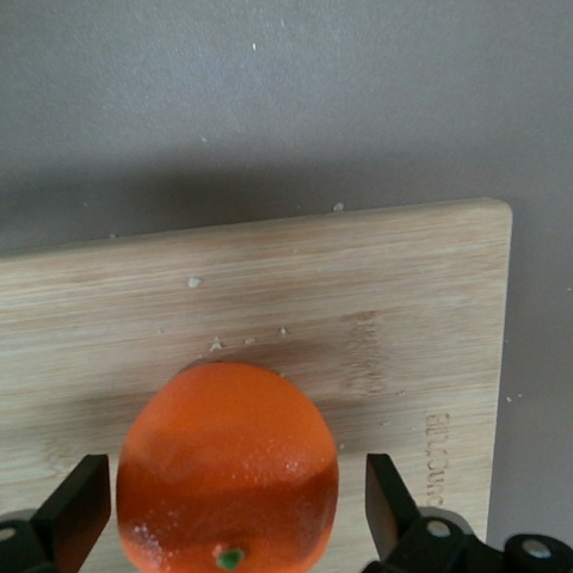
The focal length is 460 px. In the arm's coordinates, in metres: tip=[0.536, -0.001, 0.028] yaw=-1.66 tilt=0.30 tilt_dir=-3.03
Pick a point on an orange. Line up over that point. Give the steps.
Orange: pixel (228, 466)
Going straight down, the gripper lands at: (238, 466)
Error right in the image ≈ -0.002 m
Error up in the image ≈ 0.025 m
Image right, in the arm's axes = (cos(yaw), sin(yaw)) = (cos(-1.66), sin(-1.66)) = (-0.089, -0.996)
Image up, in the arm's axes = (-sin(yaw), cos(yaw)) = (0.996, -0.089)
Move = error right · image right + error up · image up = -0.002 · (-0.089, -0.996) + 0.025 · (0.996, -0.089) = (0.025, 0.000) m
New position = tip + move = (0.536, -0.001) + (0.025, 0.000) = (0.561, -0.001) m
Distance to move = √(0.025² + 0.000²) = 0.025 m
Lined up to begin with (within 0.02 m)? 0.025 ≥ 0.02, so no
